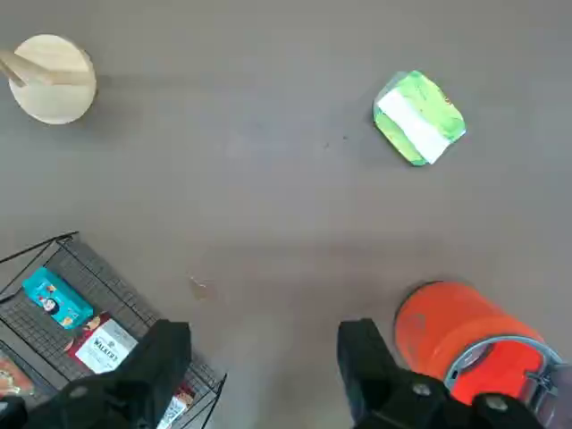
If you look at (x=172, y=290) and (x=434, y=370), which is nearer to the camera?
(x=434, y=370)

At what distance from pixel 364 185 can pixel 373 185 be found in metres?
0.02

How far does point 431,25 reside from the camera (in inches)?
22.93

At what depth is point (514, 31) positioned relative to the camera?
58.1 centimetres

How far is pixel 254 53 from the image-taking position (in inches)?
23.41

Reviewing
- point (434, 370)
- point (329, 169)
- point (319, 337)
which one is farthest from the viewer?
point (319, 337)

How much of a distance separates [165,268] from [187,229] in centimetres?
8.7

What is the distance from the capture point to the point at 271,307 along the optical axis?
0.65 meters

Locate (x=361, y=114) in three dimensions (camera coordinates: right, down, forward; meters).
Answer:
(0.127, -0.181, 0.604)

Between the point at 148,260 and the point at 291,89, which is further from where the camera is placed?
the point at 148,260

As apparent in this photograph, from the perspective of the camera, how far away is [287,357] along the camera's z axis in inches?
26.20

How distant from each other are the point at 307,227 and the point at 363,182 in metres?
0.13

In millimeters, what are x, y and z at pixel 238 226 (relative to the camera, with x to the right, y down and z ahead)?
(-93, 15, 635)

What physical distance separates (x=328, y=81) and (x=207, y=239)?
355mm

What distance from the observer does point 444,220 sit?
625mm

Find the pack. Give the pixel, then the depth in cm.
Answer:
[419,119], 55.2 cm

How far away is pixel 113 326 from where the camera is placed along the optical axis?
0.63 m

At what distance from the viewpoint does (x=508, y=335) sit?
439 mm

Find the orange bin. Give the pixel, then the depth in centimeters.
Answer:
[456,332], 47.6 centimeters
